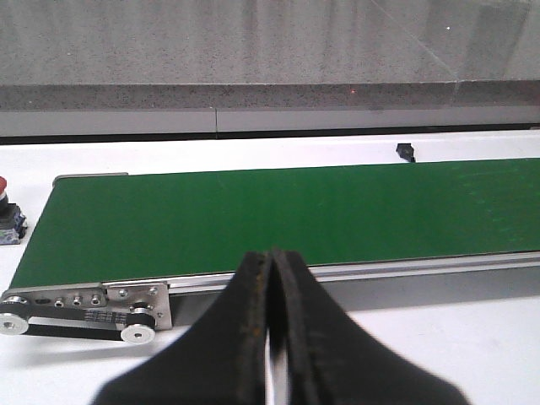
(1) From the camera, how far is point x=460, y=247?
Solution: 395 mm
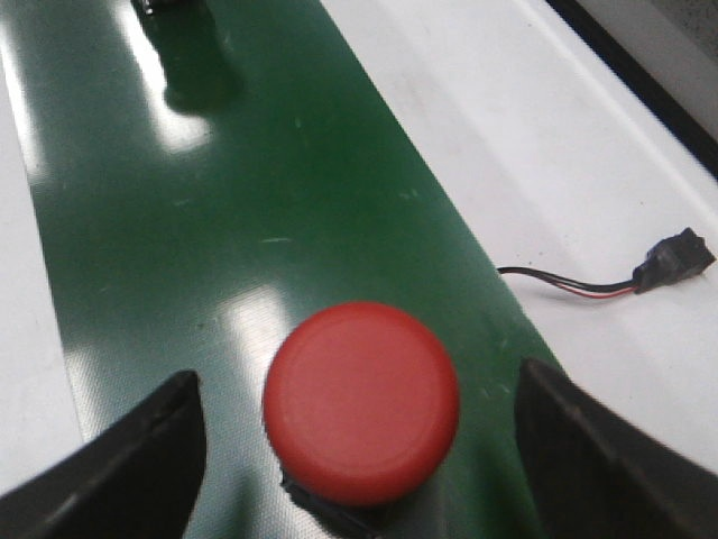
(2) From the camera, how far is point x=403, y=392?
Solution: 113 mm
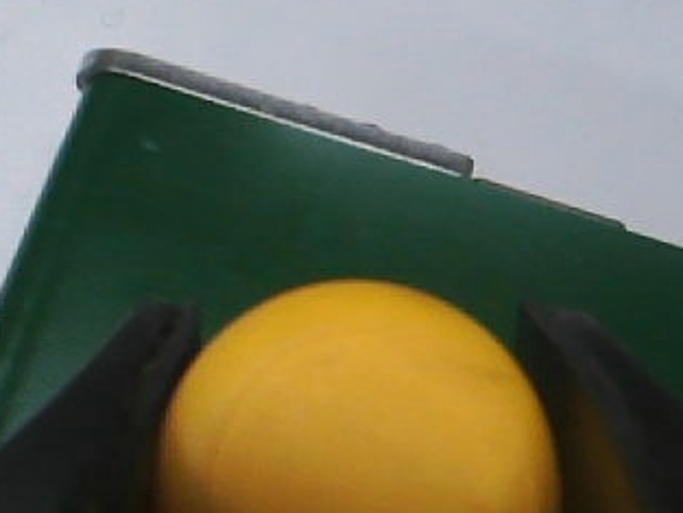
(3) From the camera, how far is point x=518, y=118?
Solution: 296 mm
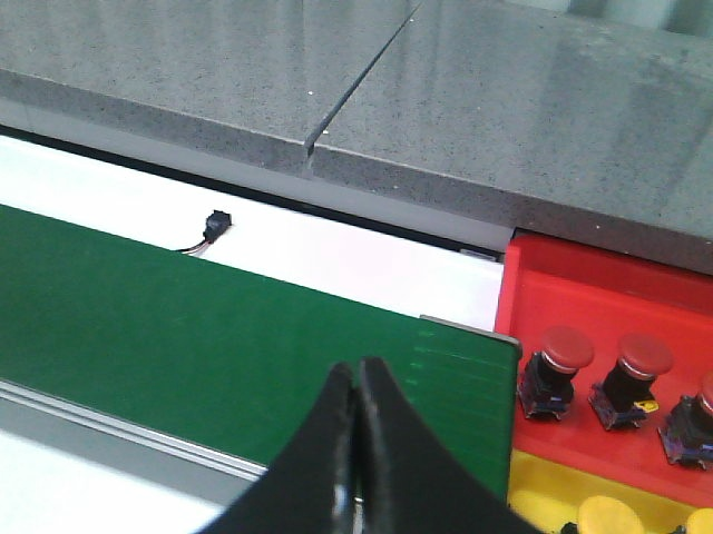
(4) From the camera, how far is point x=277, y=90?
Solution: 648 mm
